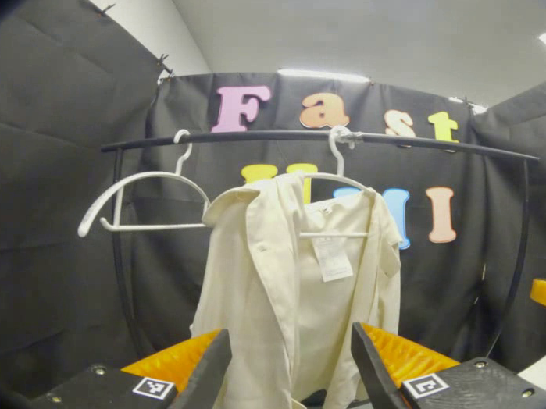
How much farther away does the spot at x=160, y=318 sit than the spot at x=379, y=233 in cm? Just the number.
54.4
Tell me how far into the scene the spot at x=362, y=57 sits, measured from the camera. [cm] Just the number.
234.1
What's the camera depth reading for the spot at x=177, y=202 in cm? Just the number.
105.8
